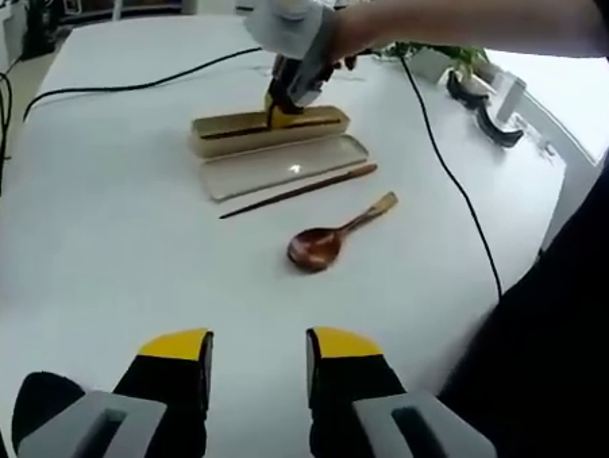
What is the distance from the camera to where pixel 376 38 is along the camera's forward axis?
0.232 m

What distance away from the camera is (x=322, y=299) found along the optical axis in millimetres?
244

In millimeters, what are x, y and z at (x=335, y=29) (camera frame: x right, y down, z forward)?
(37, -194, 230)

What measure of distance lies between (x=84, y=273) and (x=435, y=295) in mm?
340

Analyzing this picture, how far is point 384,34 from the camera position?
22.5 centimetres

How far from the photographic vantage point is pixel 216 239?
25.0cm

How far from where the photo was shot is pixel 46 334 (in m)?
0.143

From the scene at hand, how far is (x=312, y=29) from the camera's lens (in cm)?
21.4

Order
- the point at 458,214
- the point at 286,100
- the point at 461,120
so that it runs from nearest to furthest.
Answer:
the point at 286,100
the point at 458,214
the point at 461,120

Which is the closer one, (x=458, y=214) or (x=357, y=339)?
(x=357, y=339)

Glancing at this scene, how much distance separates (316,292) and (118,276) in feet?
0.560

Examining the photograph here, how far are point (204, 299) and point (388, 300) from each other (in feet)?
0.549

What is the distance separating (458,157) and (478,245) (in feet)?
0.793

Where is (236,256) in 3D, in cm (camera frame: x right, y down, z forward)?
(-5.9, 2.4, 24.7)

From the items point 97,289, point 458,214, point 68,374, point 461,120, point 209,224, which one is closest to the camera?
point 68,374

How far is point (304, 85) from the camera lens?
28.7 centimetres

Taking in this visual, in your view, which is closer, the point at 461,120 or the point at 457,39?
the point at 457,39

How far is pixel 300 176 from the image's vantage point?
33.4 cm

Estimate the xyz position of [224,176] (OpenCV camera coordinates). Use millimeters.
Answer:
(-87, -57, 299)

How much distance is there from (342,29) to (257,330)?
28.6 cm

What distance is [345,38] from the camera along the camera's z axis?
0.236 metres

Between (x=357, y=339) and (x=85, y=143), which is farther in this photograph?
(x=85, y=143)

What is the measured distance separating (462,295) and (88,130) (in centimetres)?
51.6
